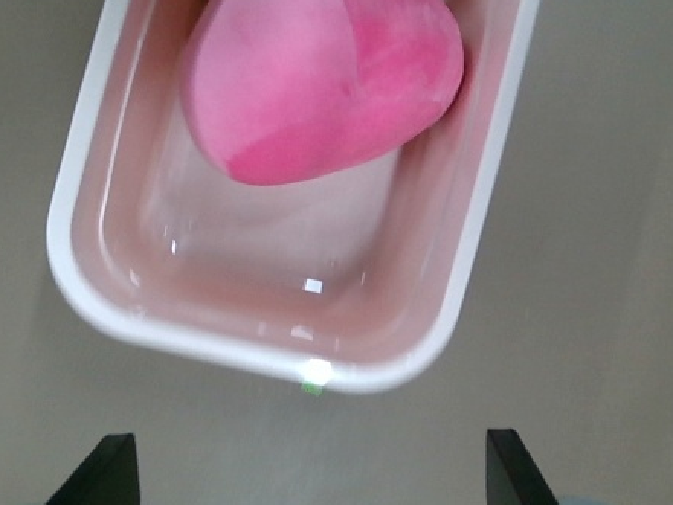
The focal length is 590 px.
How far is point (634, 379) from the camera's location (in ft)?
1.719

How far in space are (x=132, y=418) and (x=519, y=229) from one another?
35.1 centimetres

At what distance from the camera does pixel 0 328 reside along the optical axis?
453 mm

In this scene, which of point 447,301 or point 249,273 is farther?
point 249,273

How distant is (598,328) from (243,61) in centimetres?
38.0

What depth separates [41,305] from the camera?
456 mm

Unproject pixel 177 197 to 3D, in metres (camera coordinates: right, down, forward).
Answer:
(-0.121, -0.042, 0.453)

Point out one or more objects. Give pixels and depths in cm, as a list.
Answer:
- toy [318, 64]: 33.8 cm

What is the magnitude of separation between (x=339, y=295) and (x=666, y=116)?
33.3 cm

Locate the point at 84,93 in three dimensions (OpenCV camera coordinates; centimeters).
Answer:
(-13.5, -8.5, 31.6)

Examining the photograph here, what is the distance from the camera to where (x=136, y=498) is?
5.96 inches

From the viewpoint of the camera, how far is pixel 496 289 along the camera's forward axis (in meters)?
0.502

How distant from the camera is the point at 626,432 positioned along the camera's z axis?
527 mm

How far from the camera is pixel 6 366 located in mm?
456

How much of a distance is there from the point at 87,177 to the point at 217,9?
127 mm

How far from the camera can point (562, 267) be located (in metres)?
0.508

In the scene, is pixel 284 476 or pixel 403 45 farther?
pixel 284 476

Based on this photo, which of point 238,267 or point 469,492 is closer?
point 238,267
